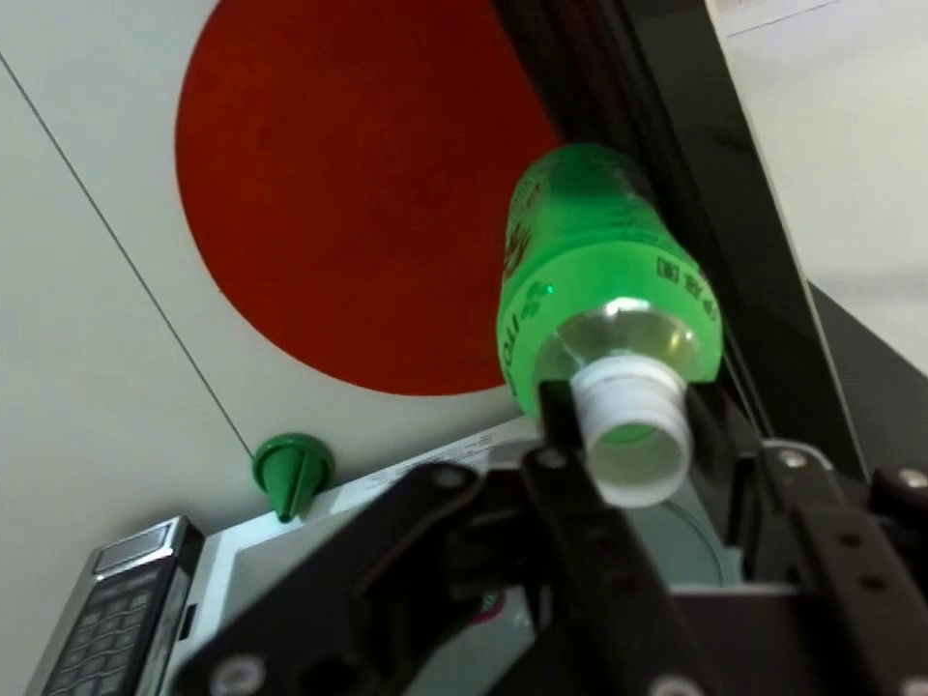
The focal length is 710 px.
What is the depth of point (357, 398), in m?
0.61
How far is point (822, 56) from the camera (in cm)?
52.9
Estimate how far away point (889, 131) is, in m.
0.57
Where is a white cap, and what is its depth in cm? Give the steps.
Pixel: (625, 388)
Opposite edges: (622, 355), (651, 503)
Span in pixels = sqrt((651 - 622)**2 + (503 - 355)**2) = 151 px
True span ~ 3.6 cm
Distance = focal length * true span / span in pixels = 710 * 3.6 / 151 = 16.9 cm
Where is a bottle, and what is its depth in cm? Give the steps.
Pixel: (608, 325)
Opposite edges: (510, 387), (698, 268)
Span in pixels = sqrt((698 - 510)**2 + (387 - 268)**2) = 222 px
True span ~ 6.1 cm
Distance = focal length * true span / span in pixels = 710 * 6.1 / 222 = 19.5 cm
